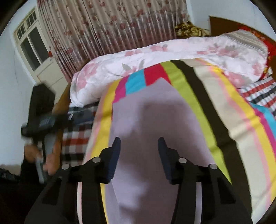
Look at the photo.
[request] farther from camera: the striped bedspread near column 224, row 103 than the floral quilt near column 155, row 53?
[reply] no
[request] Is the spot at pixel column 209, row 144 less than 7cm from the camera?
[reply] no
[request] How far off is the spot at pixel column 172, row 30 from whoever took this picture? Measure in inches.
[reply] Around 52.5in.
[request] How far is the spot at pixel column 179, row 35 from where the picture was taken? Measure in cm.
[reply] I'd estimate 132.5cm.
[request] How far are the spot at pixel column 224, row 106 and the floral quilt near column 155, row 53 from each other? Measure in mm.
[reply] They're about 504mm apart.
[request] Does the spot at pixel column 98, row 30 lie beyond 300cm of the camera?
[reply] no
